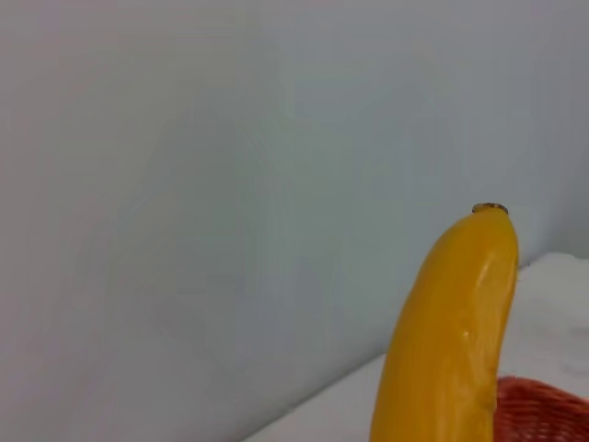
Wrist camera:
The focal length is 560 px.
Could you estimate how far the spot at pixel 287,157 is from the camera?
~400 millimetres
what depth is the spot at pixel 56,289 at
~321 millimetres
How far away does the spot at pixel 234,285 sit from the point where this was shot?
~411 millimetres
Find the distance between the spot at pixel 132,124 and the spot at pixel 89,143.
~26 millimetres
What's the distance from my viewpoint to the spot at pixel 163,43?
~311 millimetres
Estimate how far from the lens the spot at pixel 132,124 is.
~316 millimetres
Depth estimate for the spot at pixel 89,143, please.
~304 millimetres
